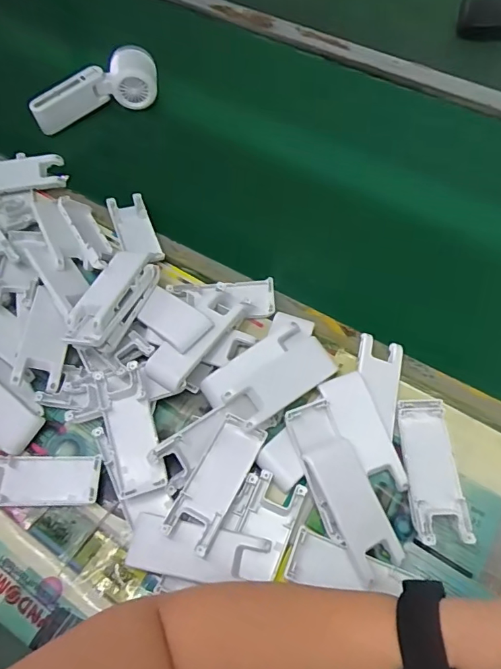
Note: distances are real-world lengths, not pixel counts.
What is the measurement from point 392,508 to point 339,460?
0.209 ft

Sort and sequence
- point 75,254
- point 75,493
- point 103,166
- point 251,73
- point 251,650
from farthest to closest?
point 251,73, point 103,166, point 75,254, point 75,493, point 251,650

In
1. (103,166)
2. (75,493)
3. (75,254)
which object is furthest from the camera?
(103,166)

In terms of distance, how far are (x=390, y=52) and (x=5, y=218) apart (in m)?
0.595

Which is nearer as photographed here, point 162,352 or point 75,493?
point 75,493

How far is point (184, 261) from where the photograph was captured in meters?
0.506

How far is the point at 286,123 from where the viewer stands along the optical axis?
68.4 cm

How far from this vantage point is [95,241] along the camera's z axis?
49.8cm

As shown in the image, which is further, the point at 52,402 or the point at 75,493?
the point at 52,402

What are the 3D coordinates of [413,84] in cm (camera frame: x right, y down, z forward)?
(23.0, -35.3, 67.9)

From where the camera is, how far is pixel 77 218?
508 millimetres

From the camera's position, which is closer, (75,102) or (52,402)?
(52,402)

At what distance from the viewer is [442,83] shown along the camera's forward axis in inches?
26.60

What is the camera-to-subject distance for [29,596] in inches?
13.86

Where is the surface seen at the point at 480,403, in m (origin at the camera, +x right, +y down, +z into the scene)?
(0.209, 0.063, 0.436)

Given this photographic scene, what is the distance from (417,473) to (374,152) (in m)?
0.468

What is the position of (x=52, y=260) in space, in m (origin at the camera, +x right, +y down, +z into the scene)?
(-0.190, -0.071, 0.461)

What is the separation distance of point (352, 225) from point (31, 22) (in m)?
0.790

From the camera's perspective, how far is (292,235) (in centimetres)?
65.5

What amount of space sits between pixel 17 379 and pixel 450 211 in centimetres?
56.3

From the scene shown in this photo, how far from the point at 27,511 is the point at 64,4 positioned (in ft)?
3.415

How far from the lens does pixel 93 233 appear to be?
51.0 centimetres

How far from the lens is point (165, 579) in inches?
13.99
